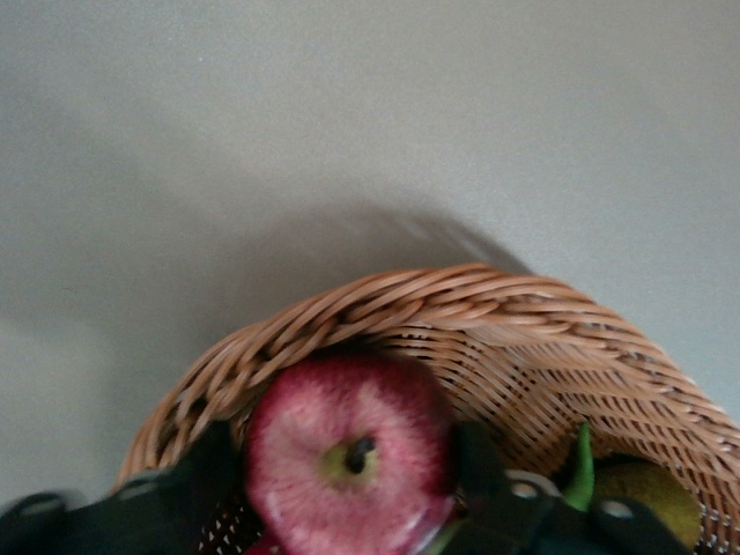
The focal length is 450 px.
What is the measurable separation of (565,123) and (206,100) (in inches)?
6.03

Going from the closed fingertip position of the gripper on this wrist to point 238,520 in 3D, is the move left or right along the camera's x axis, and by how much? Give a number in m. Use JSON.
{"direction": "left", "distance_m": 0.045}

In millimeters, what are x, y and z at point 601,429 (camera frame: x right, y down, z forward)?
(103, 66, 200)

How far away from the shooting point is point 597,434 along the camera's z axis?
204 mm

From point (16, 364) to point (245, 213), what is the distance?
120 mm

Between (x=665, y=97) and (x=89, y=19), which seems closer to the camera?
(x=89, y=19)

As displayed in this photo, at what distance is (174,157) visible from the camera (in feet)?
0.585

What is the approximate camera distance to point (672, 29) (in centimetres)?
19.4

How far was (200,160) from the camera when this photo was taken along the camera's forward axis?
0.180 meters

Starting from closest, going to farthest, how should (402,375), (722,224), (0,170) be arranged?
(402,375) < (0,170) < (722,224)

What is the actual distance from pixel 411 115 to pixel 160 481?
15.8 centimetres

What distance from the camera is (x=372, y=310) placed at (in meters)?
0.140

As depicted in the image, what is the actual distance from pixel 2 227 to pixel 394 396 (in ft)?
0.551

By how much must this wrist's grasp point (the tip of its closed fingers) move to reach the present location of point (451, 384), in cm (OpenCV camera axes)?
(4.5, -1.7, 3.6)

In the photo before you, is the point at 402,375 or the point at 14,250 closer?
the point at 402,375

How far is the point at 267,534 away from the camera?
0.158 metres

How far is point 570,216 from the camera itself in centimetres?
21.2

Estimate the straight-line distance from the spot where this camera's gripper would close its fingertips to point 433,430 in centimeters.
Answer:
4.2

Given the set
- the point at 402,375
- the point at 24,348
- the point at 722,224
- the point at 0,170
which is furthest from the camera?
the point at 722,224

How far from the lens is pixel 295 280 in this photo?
201 mm

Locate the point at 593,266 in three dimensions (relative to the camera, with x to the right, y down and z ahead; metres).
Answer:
(0.110, -0.008, 0.222)

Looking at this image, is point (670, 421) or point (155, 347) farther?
point (155, 347)

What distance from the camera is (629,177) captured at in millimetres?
211

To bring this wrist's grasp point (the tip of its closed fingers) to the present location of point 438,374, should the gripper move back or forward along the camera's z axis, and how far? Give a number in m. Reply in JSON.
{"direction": "forward", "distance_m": 0.032}

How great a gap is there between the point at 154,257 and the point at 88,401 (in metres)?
0.077

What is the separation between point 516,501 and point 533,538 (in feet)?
0.038

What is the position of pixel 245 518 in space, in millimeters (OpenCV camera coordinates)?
(-54, 99, 187)
